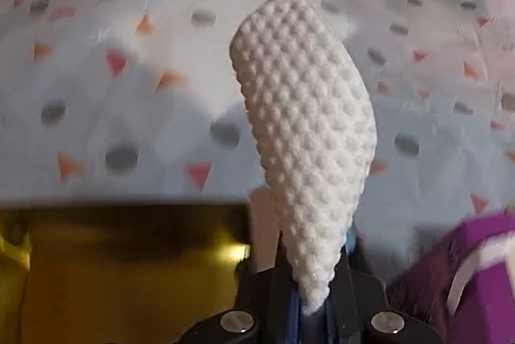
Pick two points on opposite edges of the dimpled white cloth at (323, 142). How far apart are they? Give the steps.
Physical size ≈ 2.6 cm
Edges: (261, 160), (375, 128)
Size in the image = √((375 - 261)² + (160 - 128)²) = 118 px
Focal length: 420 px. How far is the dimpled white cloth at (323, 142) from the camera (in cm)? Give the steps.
Distance from the camera = focal length × physical size / size in the image = 420 × 2.6 / 118 = 9.3 cm
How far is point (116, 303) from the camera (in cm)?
25.8
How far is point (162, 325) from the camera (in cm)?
25.8
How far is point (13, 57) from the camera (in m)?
0.378
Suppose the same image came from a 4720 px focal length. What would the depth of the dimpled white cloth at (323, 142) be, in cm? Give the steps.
Distance from the camera = focal length × physical size / size in the image = 4720 × 2.6 / 118 = 104.0 cm
